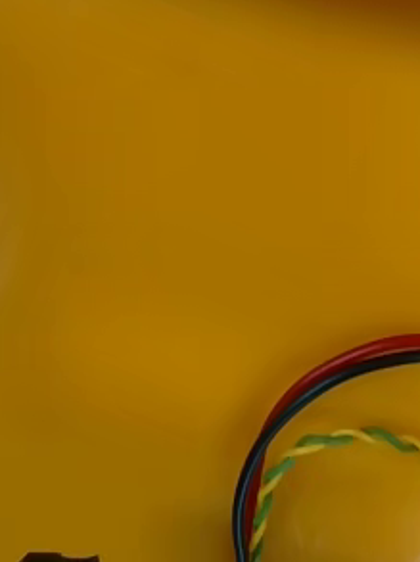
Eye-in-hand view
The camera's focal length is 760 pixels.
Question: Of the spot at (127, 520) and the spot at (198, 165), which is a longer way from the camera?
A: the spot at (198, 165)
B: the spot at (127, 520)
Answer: B: the spot at (127, 520)

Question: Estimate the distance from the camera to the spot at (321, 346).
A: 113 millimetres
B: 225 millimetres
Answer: A: 113 millimetres

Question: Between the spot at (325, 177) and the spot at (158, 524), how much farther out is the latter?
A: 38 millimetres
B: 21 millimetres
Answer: B: 21 millimetres

